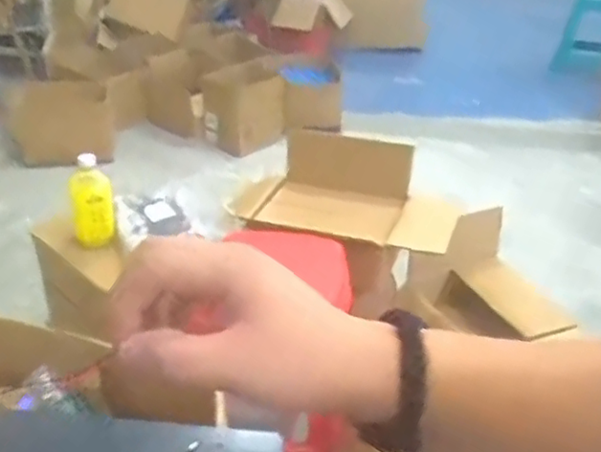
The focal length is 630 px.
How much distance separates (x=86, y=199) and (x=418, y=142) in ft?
5.880

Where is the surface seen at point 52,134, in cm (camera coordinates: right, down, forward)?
(-92.2, -33.9, 234.1)

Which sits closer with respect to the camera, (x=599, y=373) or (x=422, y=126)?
(x=599, y=373)

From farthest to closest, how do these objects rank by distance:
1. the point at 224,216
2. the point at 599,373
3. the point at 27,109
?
the point at 27,109 > the point at 224,216 > the point at 599,373

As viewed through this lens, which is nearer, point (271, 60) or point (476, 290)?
point (476, 290)

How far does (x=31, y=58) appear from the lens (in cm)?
237.8

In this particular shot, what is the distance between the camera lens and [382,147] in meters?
1.537

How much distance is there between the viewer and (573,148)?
2.649m

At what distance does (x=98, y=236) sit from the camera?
4.297 ft

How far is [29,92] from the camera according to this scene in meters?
2.246

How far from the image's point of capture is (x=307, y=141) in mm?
1609

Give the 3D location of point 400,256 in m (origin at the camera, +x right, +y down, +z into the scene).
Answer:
(0.239, 0.072, 1.505)

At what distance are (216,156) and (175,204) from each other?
101.0 centimetres

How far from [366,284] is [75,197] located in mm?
707

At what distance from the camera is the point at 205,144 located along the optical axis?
257.5 cm

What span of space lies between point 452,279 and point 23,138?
5.601 ft

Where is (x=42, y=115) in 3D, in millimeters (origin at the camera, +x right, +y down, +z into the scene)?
(-936, -401, 2288)

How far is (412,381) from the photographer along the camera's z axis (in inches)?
12.38

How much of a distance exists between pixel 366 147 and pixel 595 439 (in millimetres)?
1257

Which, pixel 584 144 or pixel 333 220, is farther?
pixel 584 144

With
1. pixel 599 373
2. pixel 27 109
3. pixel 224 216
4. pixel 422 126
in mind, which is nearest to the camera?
pixel 599 373

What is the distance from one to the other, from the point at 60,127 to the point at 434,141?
1524 mm

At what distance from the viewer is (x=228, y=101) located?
7.559ft
